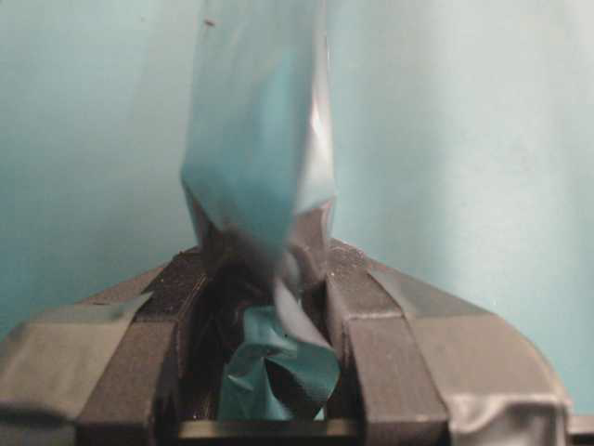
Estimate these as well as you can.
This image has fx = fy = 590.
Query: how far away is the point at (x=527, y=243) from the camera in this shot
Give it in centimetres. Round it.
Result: 17 cm
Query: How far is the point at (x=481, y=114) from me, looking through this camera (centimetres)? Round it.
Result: 20 cm
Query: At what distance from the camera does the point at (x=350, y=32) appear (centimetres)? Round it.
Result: 21 cm
